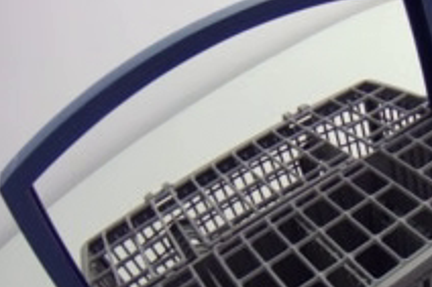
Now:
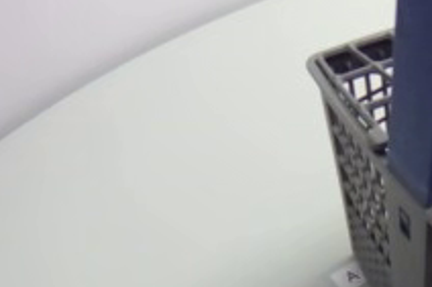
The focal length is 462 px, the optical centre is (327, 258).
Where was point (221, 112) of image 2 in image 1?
hidden
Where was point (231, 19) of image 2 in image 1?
[120, 159]
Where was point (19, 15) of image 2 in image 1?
out of view
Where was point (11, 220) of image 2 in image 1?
out of view
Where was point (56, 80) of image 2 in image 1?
out of view
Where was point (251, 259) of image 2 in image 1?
out of view
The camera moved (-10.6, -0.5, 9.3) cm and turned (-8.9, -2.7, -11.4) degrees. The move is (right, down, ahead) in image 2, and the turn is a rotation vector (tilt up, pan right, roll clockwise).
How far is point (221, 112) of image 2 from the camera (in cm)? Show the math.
Match in image 1: hidden, so can't triangulate
Depth by eye ≈ 34.5 cm
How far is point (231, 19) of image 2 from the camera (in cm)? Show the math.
Match in image 1: (120, 159)
Lens distortion: too large to triangulate
Depth by eye ≈ 45.6 cm
